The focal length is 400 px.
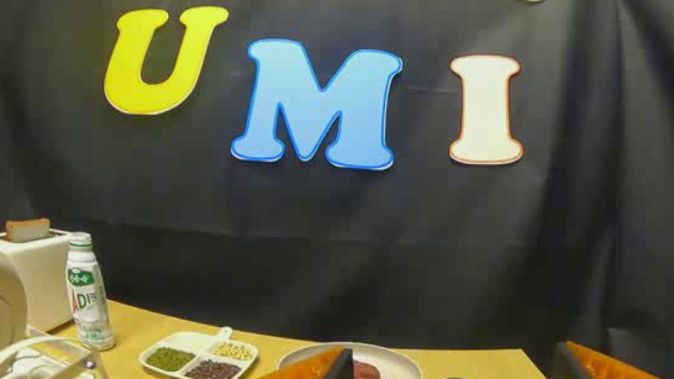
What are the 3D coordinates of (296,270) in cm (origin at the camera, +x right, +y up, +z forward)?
(-8.8, -18.7, 81.4)

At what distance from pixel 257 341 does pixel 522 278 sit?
0.552 m

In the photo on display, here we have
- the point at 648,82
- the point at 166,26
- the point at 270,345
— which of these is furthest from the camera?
the point at 166,26

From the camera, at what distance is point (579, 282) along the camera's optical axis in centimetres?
75.2

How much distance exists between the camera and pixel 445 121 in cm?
84.4

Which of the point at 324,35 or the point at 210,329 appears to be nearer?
the point at 210,329

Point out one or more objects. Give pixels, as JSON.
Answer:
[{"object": "small bottle", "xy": [89, 295]}, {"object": "white toaster", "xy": [29, 270]}]

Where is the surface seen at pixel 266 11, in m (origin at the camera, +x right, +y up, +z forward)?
(-0.200, 0.479, 0.884)

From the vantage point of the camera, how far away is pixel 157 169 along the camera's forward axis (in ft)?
2.751

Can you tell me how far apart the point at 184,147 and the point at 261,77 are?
24.0 centimetres

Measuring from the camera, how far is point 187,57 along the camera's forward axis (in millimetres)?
867

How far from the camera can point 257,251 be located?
32.34 inches

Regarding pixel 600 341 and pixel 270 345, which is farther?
pixel 600 341

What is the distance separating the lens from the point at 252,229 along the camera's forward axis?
82.7 cm

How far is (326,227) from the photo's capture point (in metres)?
0.825

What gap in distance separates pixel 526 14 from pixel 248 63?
709mm

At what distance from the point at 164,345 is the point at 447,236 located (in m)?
0.592

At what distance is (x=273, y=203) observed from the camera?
2.732ft
